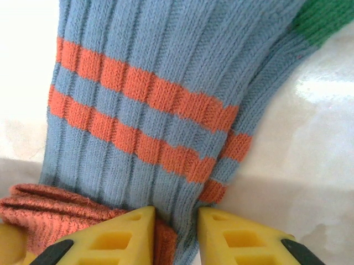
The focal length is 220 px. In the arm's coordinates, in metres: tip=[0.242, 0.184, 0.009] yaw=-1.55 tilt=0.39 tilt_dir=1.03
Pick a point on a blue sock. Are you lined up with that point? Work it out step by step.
Blue sock: at (143, 94)
Going straight down, the gripper lands at: (178, 216)
Gap right in the image ≈ -0.012 m
Gap up in the image ≈ 0.051 m
Image right, in the arm's axes = (cos(yaw), sin(yaw)) = (cos(-1.55), sin(-1.55)) = (0.021, -1.000)
Image up, in the arm's axes = (-sin(yaw), cos(yaw)) = (1.000, 0.021)
Move = gap right × image right + gap up × image up = -0.012 × (0.021, -1.000) + 0.051 × (1.000, 0.021) = (0.051, 0.013) m
Target = tip + move = (0.242, 0.184) + (0.051, 0.013) = (0.293, 0.197) m
Distance to move = √(0.051² + 0.013²) = 0.053 m
Lined up (within 0.02 m)? 0.053 ≥ 0.02, so no
